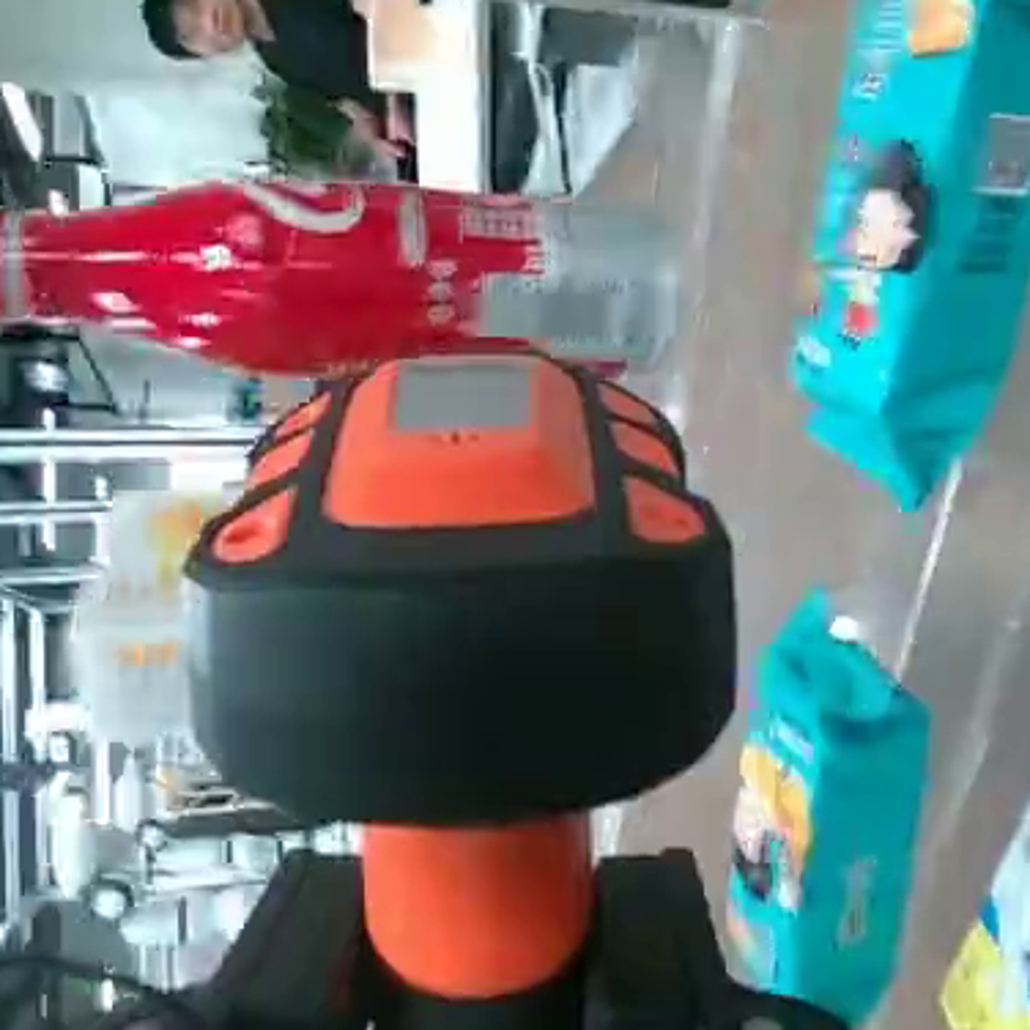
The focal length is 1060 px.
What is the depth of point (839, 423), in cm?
26.2
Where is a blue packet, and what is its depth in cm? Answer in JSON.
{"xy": [973, 56], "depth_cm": 20.0}
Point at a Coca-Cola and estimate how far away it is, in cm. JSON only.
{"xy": [256, 275], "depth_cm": 26.3}
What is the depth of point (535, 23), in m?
0.801
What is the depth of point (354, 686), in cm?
8.8
